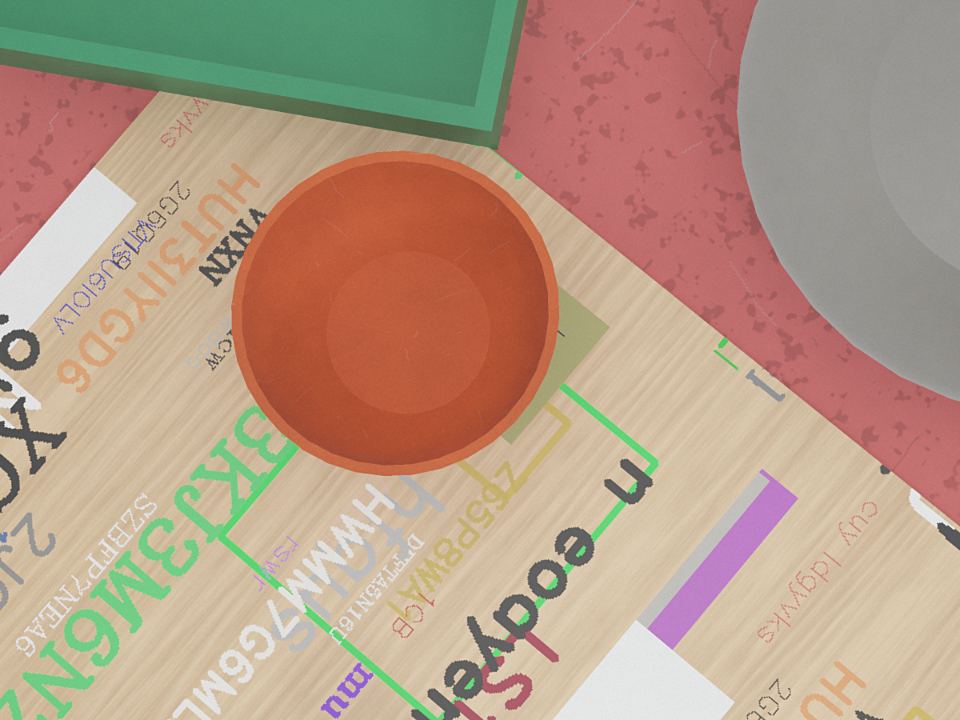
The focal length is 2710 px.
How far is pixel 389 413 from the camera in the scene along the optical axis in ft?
2.590

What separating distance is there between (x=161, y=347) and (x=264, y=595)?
80 millimetres

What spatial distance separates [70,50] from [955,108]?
26.0cm

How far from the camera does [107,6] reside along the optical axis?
2.691 feet

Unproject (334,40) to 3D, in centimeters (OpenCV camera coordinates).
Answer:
(-4.4, -9.6, 81.2)

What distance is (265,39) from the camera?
81.4 cm

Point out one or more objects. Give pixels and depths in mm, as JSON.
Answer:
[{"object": "bowl", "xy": [395, 313], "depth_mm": 795}]

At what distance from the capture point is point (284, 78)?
0.791 metres

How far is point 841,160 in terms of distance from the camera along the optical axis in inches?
30.97

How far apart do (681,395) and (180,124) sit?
0.171 meters

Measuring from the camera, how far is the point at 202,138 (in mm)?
813

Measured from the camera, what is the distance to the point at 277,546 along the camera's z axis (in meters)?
0.791

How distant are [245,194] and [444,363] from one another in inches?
3.15

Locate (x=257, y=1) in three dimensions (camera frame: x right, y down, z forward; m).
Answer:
(-0.067, -0.108, 0.816)

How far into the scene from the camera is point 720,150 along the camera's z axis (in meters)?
0.799
